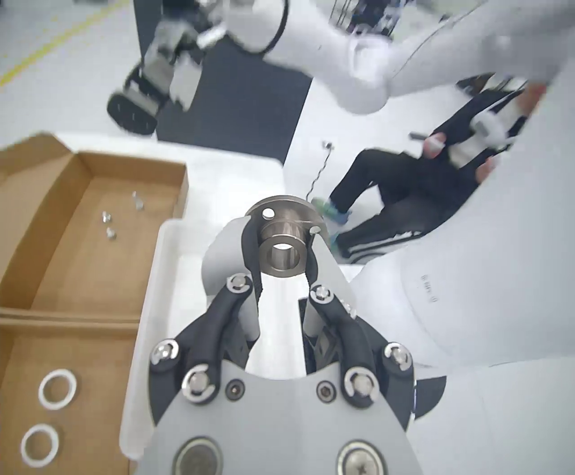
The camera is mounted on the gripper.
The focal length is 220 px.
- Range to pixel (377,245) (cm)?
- 133.1 cm
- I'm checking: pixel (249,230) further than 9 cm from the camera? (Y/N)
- Y
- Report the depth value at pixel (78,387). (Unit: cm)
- 27.5 cm
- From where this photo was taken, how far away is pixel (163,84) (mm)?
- 256 mm
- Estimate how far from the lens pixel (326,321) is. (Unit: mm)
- 82 mm
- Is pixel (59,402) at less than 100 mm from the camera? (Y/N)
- N
